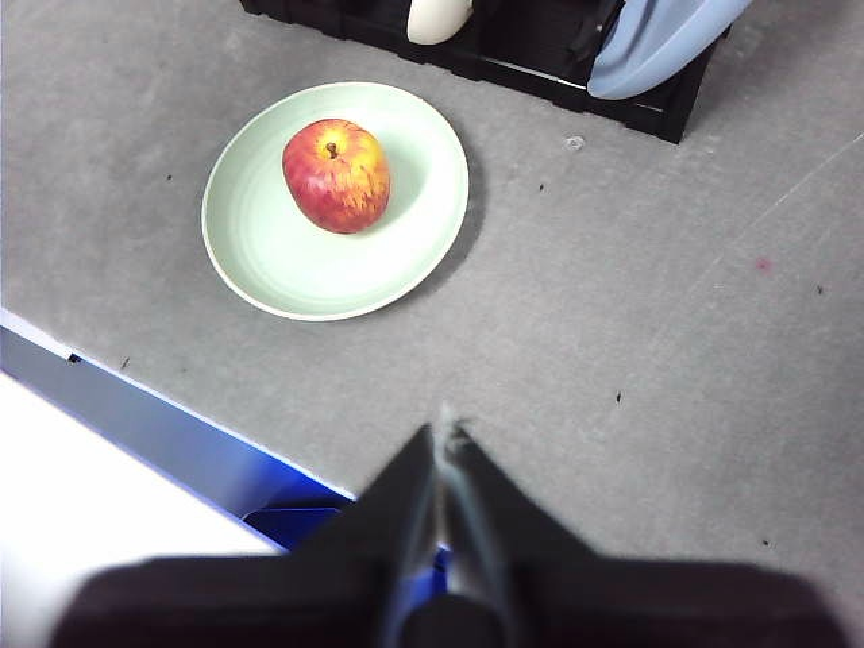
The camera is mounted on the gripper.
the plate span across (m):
0.197
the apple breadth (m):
0.067
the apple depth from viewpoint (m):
0.396
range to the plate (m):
0.451
